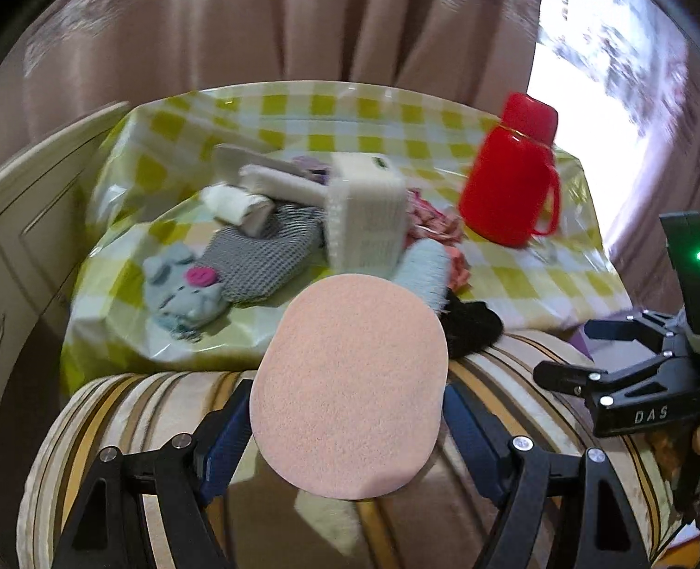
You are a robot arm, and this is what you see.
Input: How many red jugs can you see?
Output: Just one.
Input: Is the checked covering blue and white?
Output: No, it is yellow and white.
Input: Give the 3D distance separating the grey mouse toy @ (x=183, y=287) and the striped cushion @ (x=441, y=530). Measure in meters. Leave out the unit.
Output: 0.262
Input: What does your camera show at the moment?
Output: My gripper is at a flat, rounded peach-coloured pad over a striped surface, with a red jug, a grey toy animal and a pile of cloths on a yellow checked plastic cover behind it.
